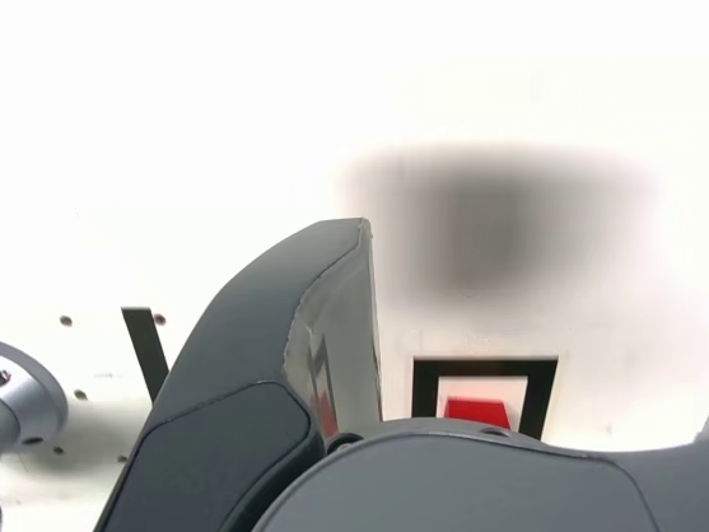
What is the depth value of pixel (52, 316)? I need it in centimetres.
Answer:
33.2
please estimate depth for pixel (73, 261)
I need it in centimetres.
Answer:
31.1
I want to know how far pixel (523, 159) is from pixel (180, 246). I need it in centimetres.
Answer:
20.5
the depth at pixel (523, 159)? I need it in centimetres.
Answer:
26.6
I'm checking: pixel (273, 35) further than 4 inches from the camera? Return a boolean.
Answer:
true
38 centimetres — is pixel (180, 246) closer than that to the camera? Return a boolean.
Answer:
true
